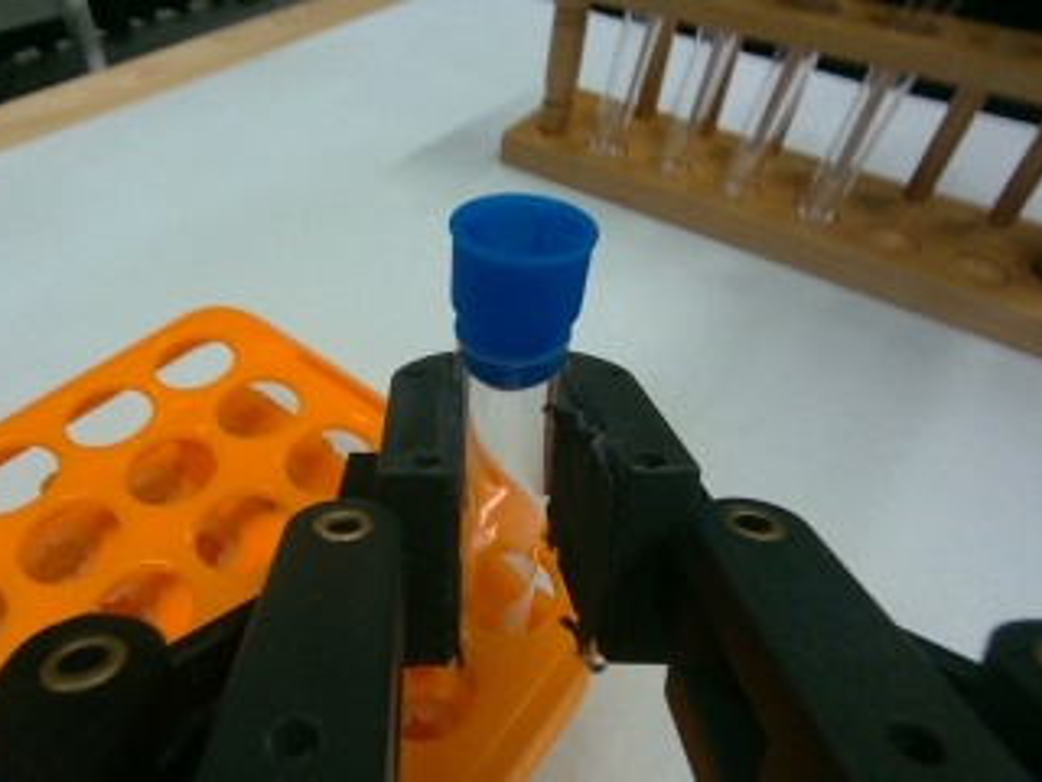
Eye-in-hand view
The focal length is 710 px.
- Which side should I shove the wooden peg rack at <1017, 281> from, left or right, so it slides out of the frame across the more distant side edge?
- Right.
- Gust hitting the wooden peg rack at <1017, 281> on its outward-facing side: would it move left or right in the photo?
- Left.
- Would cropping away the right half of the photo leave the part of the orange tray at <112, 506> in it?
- Yes.
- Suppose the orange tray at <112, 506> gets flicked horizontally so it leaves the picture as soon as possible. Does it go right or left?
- Left.
